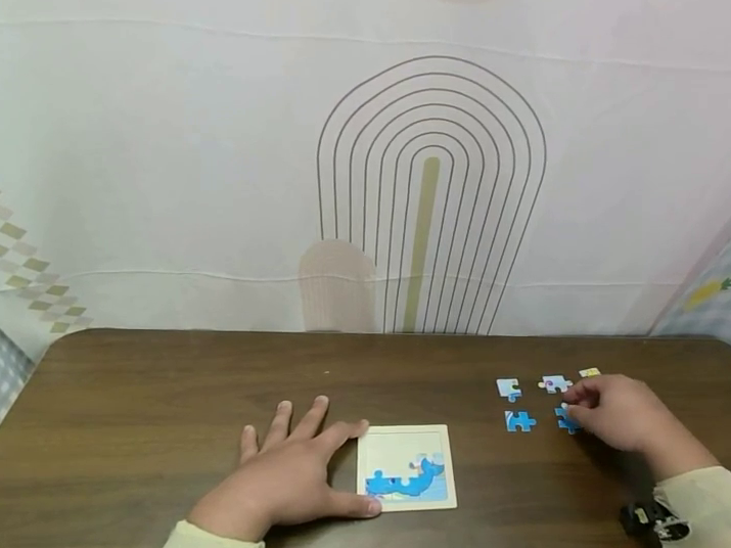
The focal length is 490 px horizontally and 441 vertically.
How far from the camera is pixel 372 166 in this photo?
52.2cm

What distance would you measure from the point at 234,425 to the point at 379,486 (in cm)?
18.9

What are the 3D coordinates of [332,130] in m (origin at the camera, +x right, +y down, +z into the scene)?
(-0.030, -0.154, 0.491)

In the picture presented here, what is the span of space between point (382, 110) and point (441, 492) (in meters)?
0.45

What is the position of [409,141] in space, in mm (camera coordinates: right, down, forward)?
(45, -148, 502)

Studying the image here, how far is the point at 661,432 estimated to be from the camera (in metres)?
0.45

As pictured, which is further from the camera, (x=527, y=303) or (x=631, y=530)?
(x=527, y=303)

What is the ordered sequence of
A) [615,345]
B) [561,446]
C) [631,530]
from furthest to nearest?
[615,345] > [561,446] > [631,530]

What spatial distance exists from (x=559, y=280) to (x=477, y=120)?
0.28 m

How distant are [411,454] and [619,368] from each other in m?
0.35

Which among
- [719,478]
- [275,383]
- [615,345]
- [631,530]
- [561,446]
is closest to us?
[719,478]

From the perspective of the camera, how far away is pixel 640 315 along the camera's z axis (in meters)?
0.70

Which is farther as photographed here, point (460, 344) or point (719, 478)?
point (460, 344)

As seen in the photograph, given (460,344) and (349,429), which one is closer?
(349,429)

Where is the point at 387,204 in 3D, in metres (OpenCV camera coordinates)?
(0.026, -0.087, 0.556)

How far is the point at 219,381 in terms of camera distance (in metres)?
0.65

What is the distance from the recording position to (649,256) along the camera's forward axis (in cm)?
59.9

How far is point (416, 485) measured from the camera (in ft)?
1.76

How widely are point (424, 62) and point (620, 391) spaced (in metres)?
0.43

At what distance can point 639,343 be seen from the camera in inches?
28.68

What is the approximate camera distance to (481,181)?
0.53 m

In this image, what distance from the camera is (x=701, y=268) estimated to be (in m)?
0.62

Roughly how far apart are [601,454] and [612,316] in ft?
0.78
